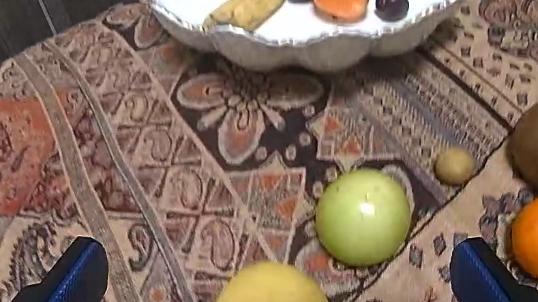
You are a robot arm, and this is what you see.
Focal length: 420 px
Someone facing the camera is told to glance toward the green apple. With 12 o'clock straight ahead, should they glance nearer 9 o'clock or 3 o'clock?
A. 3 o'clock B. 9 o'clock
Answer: B
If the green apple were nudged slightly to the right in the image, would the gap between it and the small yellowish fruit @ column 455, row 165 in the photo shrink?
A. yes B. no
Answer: A
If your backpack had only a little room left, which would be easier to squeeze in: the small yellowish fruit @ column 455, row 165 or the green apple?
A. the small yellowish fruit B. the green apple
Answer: A
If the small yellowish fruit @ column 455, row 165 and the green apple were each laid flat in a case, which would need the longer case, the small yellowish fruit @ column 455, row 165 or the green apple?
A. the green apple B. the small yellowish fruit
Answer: A
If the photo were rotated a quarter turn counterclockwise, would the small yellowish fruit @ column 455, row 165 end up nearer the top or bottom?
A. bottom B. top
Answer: B
